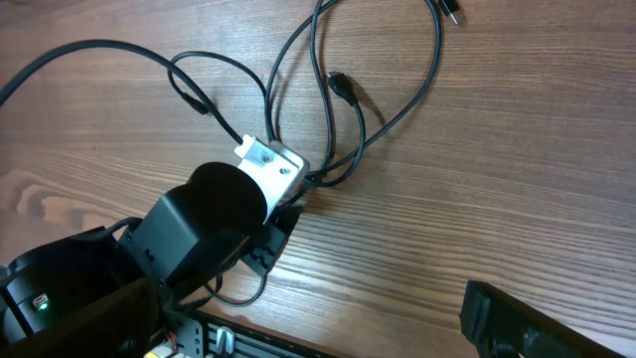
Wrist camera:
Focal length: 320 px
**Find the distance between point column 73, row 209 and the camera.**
60.9 centimetres

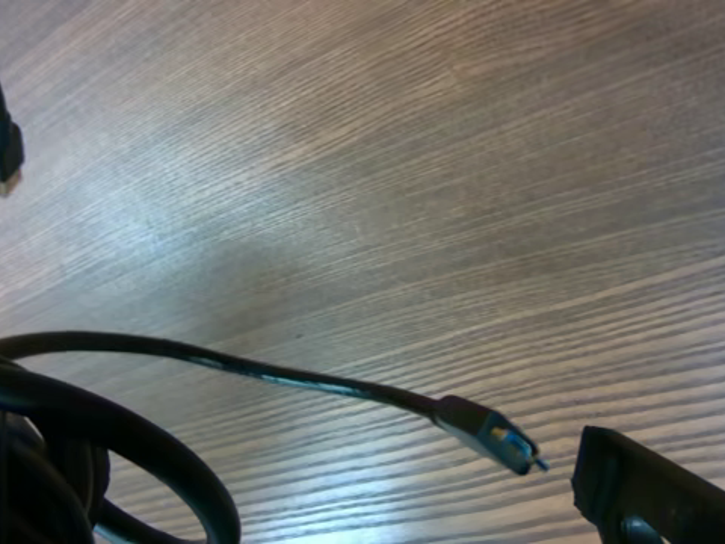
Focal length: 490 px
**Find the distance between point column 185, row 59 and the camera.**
29.5 centimetres

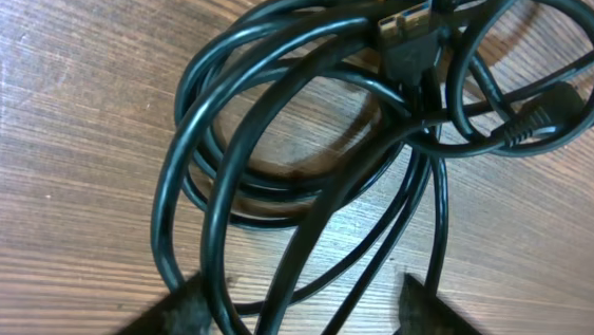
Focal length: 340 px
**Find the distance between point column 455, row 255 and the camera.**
24.4 centimetres

